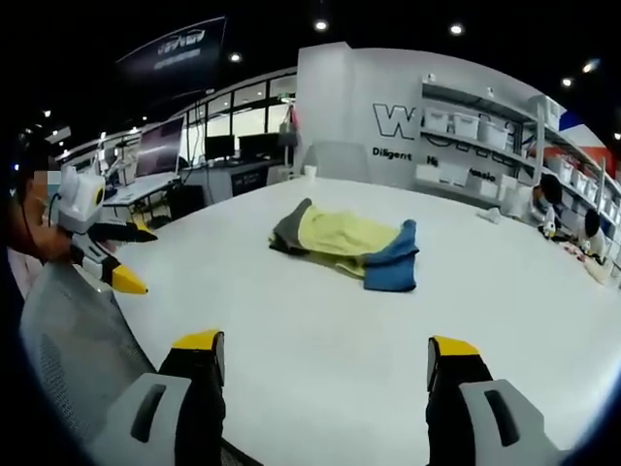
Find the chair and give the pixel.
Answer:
(68, 349)

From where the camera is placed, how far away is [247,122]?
3.54 m

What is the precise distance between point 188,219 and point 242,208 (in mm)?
190

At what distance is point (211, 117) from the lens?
12.580ft

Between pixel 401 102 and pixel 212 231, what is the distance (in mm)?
2737

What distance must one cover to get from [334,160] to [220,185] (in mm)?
1493

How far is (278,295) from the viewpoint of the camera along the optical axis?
291mm

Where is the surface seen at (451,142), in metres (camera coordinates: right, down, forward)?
(1.651, -1.279, 2.011)

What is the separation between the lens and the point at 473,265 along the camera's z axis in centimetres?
37.1

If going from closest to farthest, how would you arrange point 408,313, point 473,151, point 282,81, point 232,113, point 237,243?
point 408,313 → point 237,243 → point 473,151 → point 282,81 → point 232,113

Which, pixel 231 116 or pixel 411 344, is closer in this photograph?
pixel 411 344

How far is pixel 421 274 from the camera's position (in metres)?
0.35

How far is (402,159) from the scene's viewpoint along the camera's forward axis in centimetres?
238.5

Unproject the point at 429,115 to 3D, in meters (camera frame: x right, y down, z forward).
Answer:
(1.102, -1.312, 1.604)

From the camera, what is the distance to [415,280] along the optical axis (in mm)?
331

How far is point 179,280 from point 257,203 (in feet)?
1.49

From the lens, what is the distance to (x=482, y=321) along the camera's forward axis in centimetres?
22.8

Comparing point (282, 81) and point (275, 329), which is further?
point (282, 81)
